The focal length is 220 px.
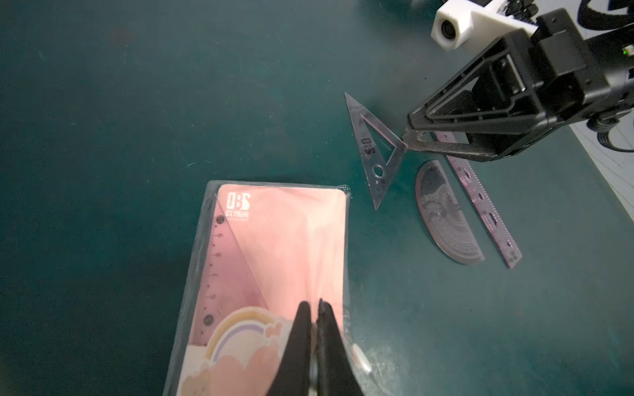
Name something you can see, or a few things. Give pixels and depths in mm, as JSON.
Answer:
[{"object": "triangle", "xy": [369, 151], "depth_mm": 198}, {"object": "tabletop", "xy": [137, 103], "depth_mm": 135}]

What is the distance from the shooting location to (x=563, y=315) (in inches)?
8.83

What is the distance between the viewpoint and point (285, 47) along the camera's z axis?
0.20 m

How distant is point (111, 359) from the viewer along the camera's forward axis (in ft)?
0.31

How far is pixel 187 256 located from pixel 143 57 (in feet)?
0.42

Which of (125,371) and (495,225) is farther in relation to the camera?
(495,225)

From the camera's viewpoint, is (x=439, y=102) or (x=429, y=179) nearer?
(x=439, y=102)

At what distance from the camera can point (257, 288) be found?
0.12m

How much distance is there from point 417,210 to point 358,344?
0.11 meters

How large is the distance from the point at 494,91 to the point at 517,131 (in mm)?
30

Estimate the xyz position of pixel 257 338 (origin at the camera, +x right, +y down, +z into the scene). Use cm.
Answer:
(-2.8, 6.6, 10.8)

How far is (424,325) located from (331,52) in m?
0.24

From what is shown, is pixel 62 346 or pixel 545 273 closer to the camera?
pixel 62 346

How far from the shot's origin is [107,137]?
123mm

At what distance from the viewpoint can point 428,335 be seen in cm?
15.7

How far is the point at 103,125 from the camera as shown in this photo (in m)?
0.12

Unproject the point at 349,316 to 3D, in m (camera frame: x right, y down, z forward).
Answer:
(0.022, 0.073, 0.141)

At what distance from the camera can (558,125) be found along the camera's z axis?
0.14 metres
